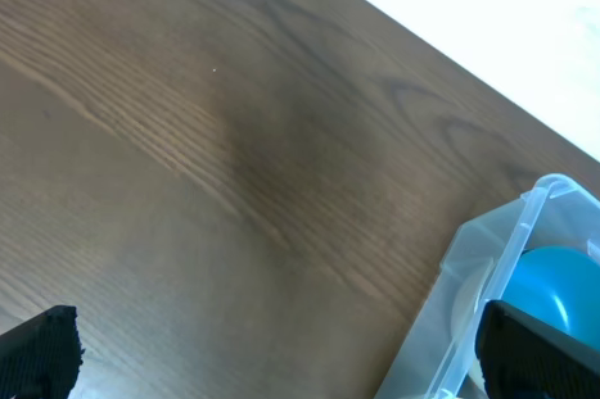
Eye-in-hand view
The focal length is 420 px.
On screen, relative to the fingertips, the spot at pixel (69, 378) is lower.
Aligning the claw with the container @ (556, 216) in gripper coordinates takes 28.2 centimeters right and 14.1 centimeters down.
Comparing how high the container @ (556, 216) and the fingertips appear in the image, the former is higher.
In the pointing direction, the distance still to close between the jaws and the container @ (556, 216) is 27.8 centimeters.
